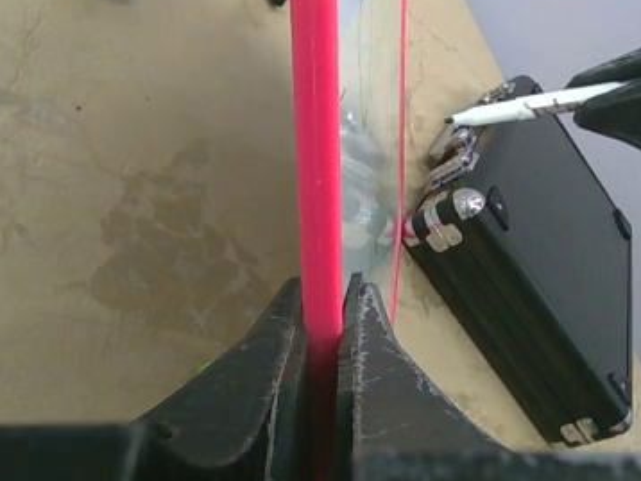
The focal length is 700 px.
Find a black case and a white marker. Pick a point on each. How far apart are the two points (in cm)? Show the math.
Black case: pixel (520, 238), depth ≈ 47.3 cm
White marker: pixel (563, 101), depth ≈ 30.3 cm
Difference in the image plane ≈ 7.5 cm
Depth difference = 47.3 - 30.3 = 17.0 cm
Total distance = √(difference in the image plane² + depth difference²) = √(7.5² + 17.0²) = 18.6 cm
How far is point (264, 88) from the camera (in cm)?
42.8
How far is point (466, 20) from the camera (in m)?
0.818
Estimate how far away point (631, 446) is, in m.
0.622
